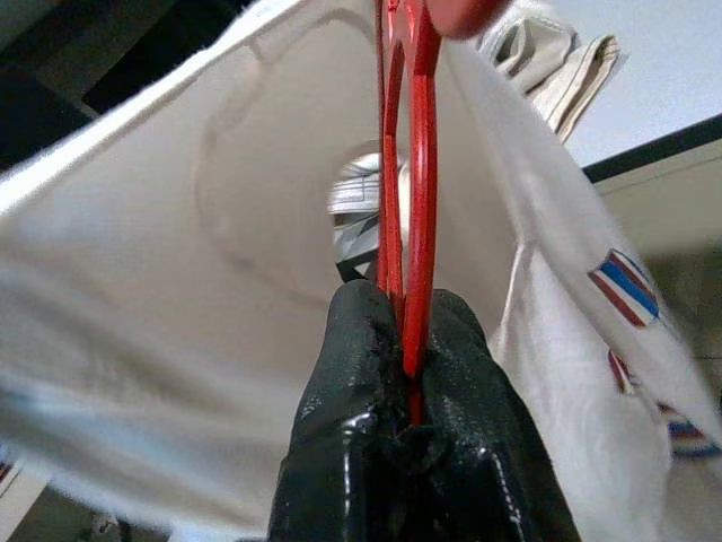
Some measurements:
- How far does the spot at pixel (692, 130) lie from the point of view of this shot (inches)? Reply in plain English.
- 10.3 in or so.
- What's the as-the-crow-flies distance from the spot at pixel (388, 398) to the spot at pixel (573, 19) (inches)? Reply in plain English.
- It comes to 20.4 in.
- Tell me the distance from the viewpoint to the spot at pixel (535, 61). Report lengths in inches. Reply in plain English.
- It's roughly 17.0 in from the lens.
- Seen from the camera, which is farther off, the spot at pixel (424, 246) or the spot at pixel (685, 95)? Reply in plain English.
- The spot at pixel (685, 95) is deeper.
